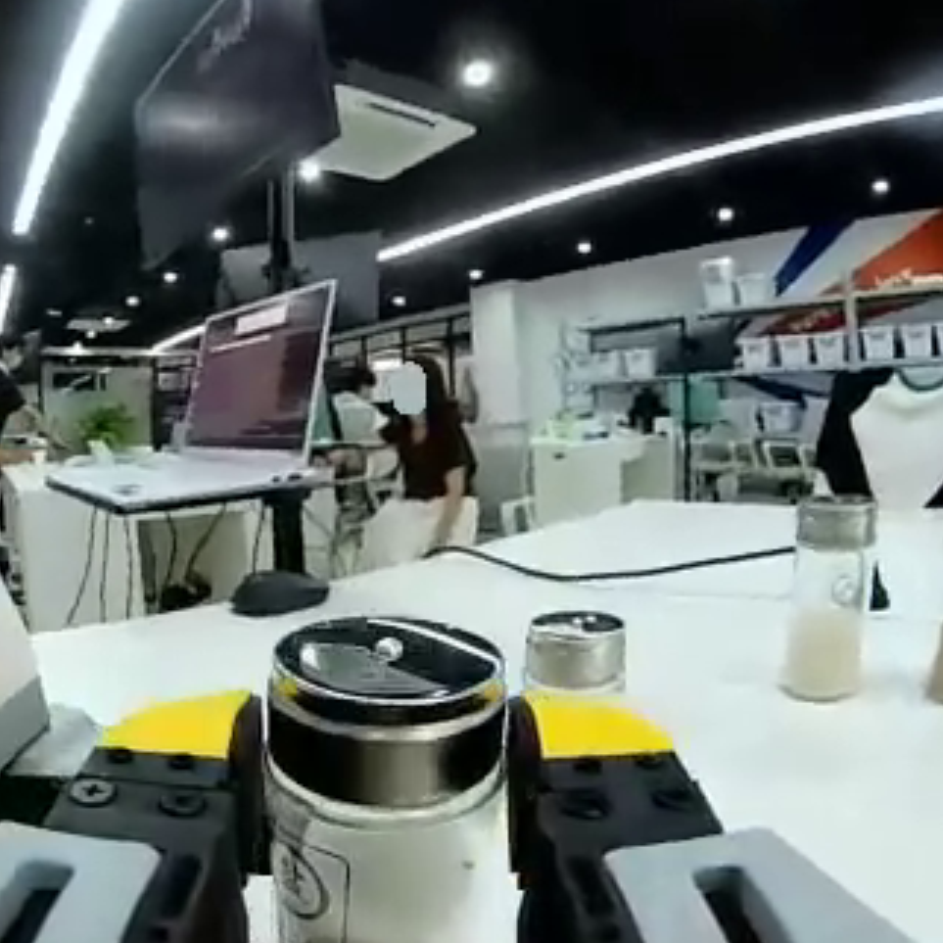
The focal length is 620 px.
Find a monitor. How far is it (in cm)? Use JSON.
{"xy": [262, 348], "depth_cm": 85.4}
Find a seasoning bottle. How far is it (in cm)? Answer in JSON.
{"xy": [832, 524], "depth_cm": 28.2}
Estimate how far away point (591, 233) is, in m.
5.404
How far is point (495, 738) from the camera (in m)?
0.096
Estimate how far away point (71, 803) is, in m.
0.061
